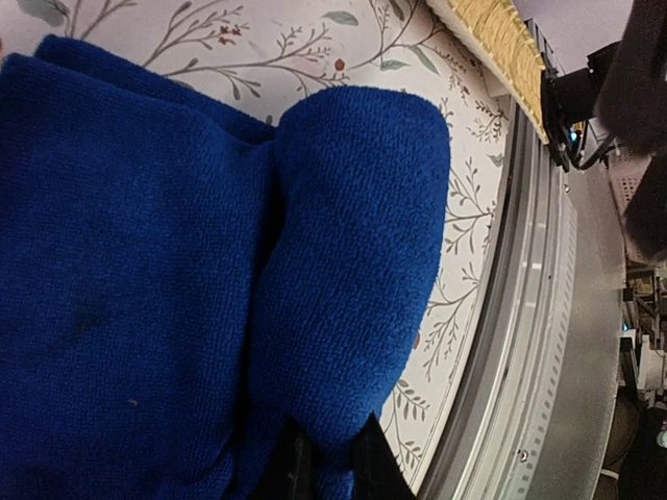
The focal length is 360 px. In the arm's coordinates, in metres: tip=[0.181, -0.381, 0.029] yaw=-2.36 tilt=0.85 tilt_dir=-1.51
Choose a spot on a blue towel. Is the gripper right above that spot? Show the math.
Blue towel: at (142, 210)
Where the gripper would land: (331, 424)
Gap right in the image ≈ -0.050 m
Gap up in the image ≈ 0.060 m
Image right, in the arm's axes = (cos(yaw), sin(yaw)) = (cos(-2.36), sin(-2.36)) = (-0.710, -0.704)
Image up, in the arm's axes = (-sin(yaw), cos(yaw)) = (0.704, -0.710)
Move = gap right × image right + gap up × image up = -0.050 × (-0.710, -0.704) + 0.060 × (0.704, -0.710) = (0.078, -0.007) m
Target = tip + move = (0.181, -0.381) + (0.078, -0.007) = (0.259, -0.388) m
Length of the move = √(0.078² + (-0.007)²) = 0.078 m
Lined up (within 0.02 m)? 0.078 ≥ 0.02, so no
